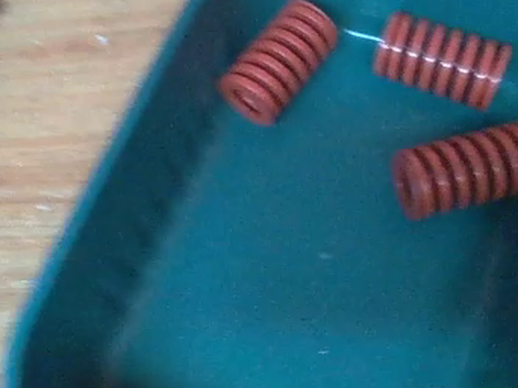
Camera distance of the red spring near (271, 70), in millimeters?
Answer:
About 259 mm.
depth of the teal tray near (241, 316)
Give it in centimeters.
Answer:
Estimated at 24.8 cm.
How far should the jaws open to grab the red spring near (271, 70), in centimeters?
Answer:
Looks like 2.9 cm.
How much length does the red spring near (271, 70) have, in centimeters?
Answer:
Estimated 5.8 cm.
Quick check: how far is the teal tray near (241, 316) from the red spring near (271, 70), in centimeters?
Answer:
I get 10.7 cm.
